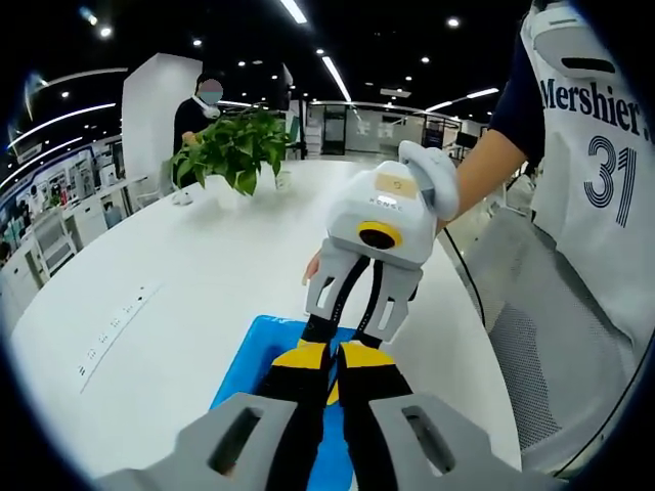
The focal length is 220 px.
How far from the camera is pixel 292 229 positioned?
1.756ft

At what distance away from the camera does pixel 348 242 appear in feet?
0.51

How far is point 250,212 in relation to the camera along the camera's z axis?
25.10 inches

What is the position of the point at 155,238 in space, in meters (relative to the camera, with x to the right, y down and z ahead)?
(-0.508, -0.026, 0.470)

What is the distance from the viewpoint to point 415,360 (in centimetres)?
22.8

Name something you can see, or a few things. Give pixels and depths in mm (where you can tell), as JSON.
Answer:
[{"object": "container", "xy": [256, 348], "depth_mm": 205}, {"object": "power strip", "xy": [113, 332]}, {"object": "potted plant", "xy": [230, 147], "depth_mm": 498}]

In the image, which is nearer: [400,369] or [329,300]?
[329,300]

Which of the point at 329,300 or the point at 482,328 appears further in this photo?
the point at 482,328

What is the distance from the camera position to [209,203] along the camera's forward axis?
0.73 metres

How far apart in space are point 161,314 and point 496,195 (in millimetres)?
2631

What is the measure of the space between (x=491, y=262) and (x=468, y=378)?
0.778 ft

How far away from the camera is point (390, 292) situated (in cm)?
16.2

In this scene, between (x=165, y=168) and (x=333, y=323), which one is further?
(x=165, y=168)

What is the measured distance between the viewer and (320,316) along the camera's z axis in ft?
0.54

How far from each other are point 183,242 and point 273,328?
40.3cm

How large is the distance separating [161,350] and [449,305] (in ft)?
1.46

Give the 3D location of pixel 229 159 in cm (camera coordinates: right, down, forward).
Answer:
(-28.1, -24.5, 51.5)

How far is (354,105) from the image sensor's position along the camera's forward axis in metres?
5.06
